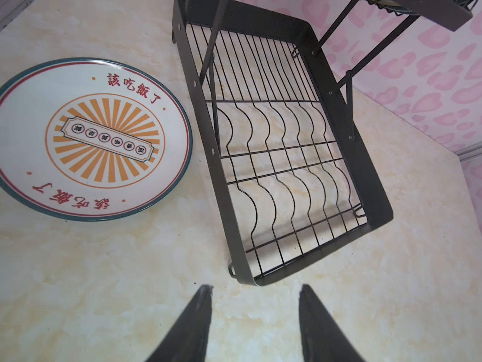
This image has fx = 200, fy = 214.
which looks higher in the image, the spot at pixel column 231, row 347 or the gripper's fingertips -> the gripper's fingertips
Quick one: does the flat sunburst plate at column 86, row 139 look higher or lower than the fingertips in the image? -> higher
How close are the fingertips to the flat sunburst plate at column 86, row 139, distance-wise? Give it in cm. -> 27.2 centimetres
